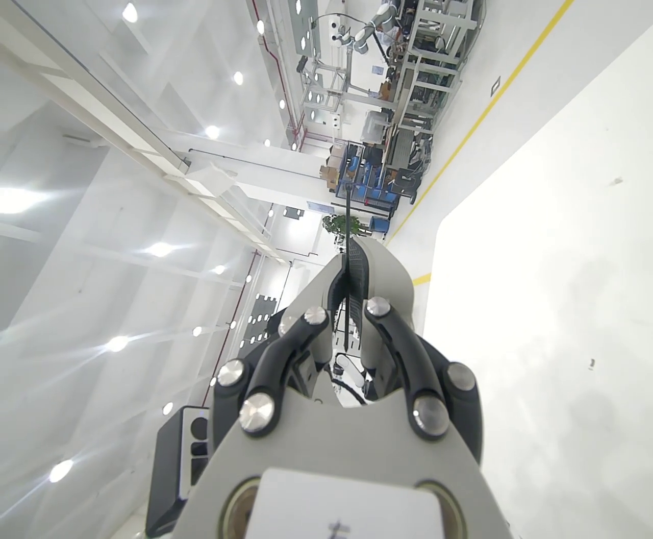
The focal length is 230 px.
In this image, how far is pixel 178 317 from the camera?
5.150 metres

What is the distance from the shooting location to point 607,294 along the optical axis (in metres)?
0.242

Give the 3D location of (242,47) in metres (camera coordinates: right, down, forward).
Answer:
(-2.306, -4.539, 5.039)

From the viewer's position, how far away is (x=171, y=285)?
4.867 meters

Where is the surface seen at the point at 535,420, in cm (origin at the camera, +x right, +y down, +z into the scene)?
(23.9, 21.2, 28.6)

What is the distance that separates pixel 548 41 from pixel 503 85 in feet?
1.445

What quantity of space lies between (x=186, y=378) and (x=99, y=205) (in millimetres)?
4378

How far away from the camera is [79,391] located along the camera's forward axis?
11.543ft

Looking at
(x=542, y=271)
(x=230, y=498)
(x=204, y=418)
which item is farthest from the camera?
(x=542, y=271)

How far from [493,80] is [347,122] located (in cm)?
400.9

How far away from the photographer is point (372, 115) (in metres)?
4.101

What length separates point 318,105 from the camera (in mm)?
4639

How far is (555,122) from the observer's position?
1.222ft

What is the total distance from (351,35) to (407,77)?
3.184 feet

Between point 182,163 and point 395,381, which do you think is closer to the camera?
point 395,381

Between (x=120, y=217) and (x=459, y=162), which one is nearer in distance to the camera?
(x=459, y=162)

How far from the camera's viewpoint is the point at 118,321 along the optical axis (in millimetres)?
3959

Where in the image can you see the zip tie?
(349, 209)
